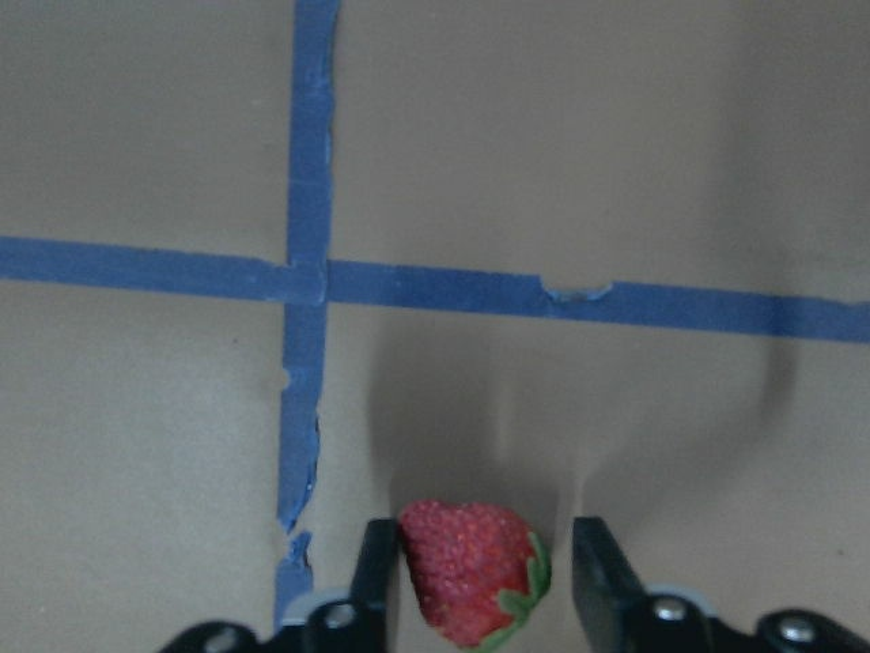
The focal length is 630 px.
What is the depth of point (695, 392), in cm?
15.1
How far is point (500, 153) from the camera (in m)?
0.141
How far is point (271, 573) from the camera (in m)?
0.161
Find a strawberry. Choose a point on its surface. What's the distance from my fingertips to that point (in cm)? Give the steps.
Where the fingertips would meet: pixel (484, 555), depth ≈ 16.0 cm
Strawberry: pixel (479, 563), depth ≈ 13.0 cm
Forward = object depth - fingertip depth = 13.0 - 16.0 = -3.0 cm
Right of the fingertips ≈ -0.3 cm
Down from the fingertips ≈ -0.9 cm
Distance = √(forward² + right² + down²) = √((-3.0)² + (-0.3)² + (-0.9)²) = 3.1 cm
